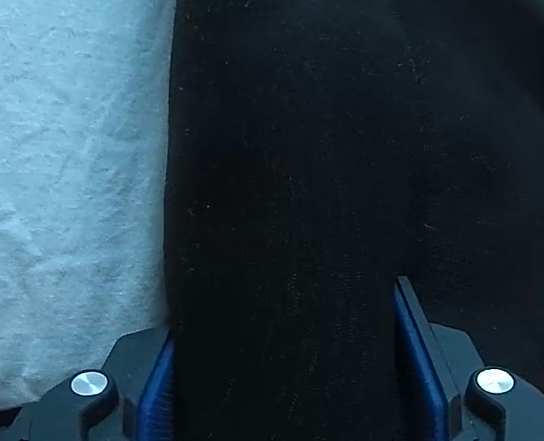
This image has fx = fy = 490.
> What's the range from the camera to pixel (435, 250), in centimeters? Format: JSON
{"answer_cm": 14.7}
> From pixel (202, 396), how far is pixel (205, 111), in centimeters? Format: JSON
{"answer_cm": 6.3}
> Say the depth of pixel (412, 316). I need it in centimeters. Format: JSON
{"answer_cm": 10.1}
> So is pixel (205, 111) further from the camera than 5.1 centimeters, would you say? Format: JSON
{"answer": true}
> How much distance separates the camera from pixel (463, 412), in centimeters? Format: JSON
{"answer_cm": 7.3}
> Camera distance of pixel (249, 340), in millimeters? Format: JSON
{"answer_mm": 99}
